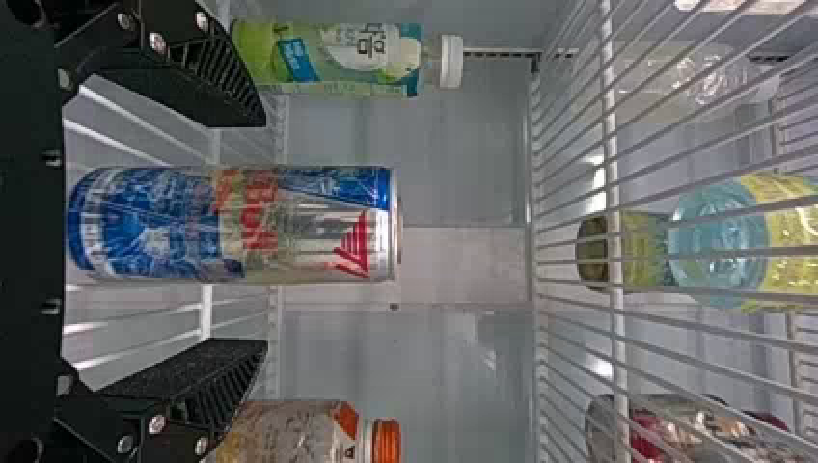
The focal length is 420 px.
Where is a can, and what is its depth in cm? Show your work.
Location: (236, 224)
Opposite edges: (233, 168), (233, 278)
Size in the image = 278 - 168 = 110 px
True size ≈ 4.7 cm
Distance from the camera = focal length * true size / size in the image = 420 * 4.7 / 110 = 17.9 cm
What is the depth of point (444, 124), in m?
0.48
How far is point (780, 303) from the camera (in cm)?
16.9
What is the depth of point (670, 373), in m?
0.47
